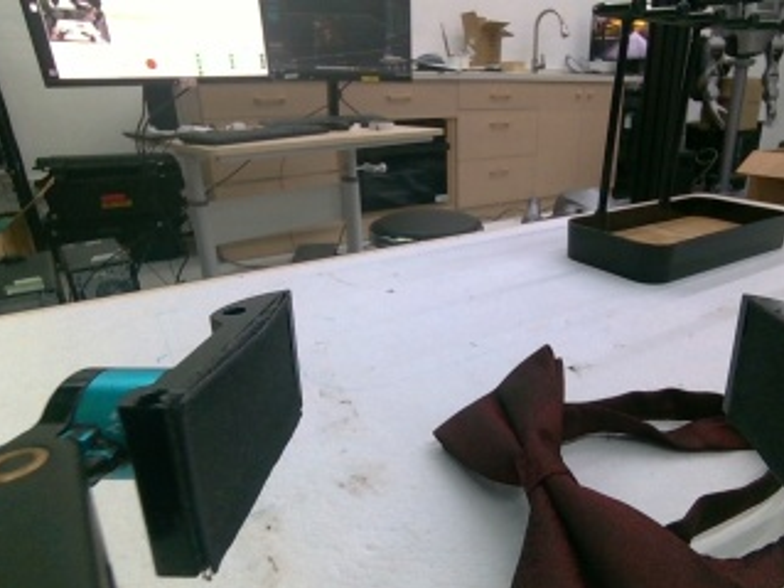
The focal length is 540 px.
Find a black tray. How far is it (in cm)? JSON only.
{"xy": [736, 230], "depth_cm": 42.6}
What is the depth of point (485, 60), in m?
3.093
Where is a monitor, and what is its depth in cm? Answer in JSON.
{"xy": [106, 43], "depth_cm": 134.2}
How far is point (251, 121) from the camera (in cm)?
235.3
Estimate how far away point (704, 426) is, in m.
0.217
